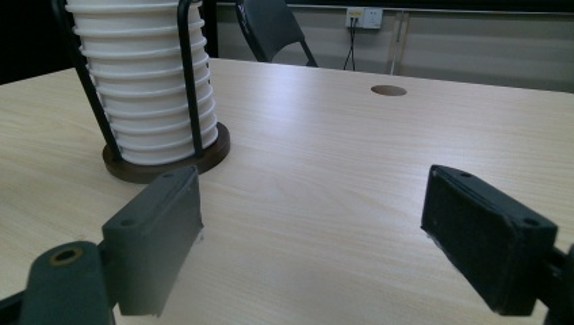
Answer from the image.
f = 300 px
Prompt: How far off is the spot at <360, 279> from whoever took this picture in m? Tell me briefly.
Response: The spot at <360, 279> appears at a camera distance of 0.153 m.

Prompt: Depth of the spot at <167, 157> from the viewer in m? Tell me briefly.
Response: Looking through the camera, the spot at <167, 157> is about 0.225 m away.

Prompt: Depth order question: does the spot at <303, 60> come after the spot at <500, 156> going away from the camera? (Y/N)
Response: Y.

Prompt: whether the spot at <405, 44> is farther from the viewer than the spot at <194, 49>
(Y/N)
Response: Y.

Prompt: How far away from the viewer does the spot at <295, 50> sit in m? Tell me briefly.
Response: The spot at <295, 50> lies at roughly 1.636 m from the camera.

